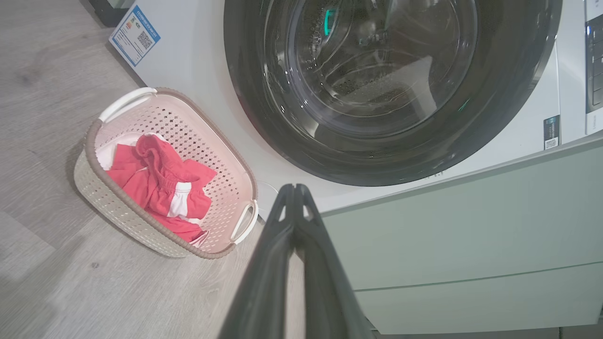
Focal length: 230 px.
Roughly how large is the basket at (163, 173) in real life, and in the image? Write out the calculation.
Actual size ≈ 30.1 cm
Edge pixels: (101, 113), (236, 244)
Apparent size = √((236 − 101)² + (244 − 113)²) = 188 px
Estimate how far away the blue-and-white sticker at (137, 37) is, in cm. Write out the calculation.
Actual size ≈ 7.5 cm
Edge pixels: (122, 23), (150, 49)
Apparent size = √((150 − 122)² + (49 − 23)²) = 38 px
Depth = focal length × actual size / apparent size = 230 × 7.5 / 38 = 45.4 cm
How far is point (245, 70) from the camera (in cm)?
41.8
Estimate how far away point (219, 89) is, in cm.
49.1
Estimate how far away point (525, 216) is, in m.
0.530
